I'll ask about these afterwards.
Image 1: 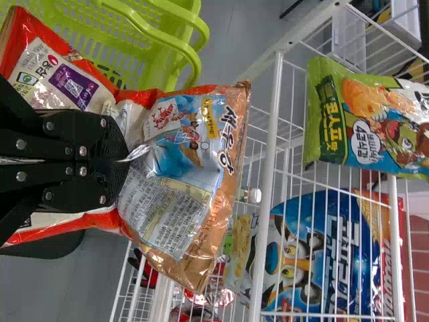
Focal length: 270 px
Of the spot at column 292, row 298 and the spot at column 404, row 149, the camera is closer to the spot at column 404, row 149.
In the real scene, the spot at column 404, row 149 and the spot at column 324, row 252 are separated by 198 millimeters, point to point.
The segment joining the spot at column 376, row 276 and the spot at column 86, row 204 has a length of 436 millimeters.
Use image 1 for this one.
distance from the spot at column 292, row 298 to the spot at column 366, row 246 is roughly 144 millimeters
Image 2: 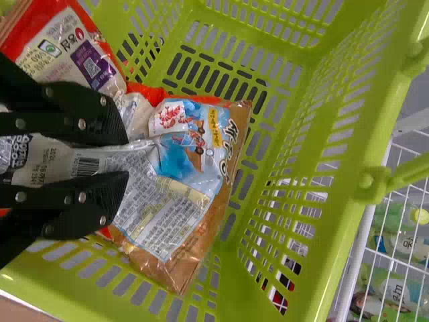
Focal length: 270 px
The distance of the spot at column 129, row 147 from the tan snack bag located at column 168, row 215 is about 53 millimeters.
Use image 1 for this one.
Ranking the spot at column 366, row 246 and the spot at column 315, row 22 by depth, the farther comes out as the spot at column 366, row 246.
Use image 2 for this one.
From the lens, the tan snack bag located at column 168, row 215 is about 183 millimeters away.
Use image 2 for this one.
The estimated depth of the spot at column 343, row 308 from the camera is 346 millimeters.
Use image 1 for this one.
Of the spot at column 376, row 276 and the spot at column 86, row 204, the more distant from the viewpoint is the spot at column 376, row 276.
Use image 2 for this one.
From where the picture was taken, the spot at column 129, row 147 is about 176 millimeters away.
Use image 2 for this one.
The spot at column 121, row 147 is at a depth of 173 millimeters.
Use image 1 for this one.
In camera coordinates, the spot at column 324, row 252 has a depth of 424 millimeters.
